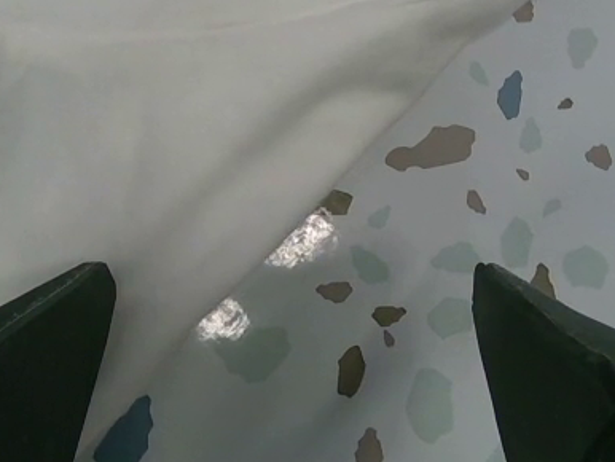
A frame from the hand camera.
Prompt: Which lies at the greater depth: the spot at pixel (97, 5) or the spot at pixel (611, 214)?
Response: spot at pixel (611, 214)

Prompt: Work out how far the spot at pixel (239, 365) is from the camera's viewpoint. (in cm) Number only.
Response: 16.7

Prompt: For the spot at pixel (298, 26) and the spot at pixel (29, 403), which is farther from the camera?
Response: spot at pixel (298, 26)

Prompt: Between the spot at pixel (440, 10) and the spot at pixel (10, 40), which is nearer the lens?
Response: spot at pixel (10, 40)

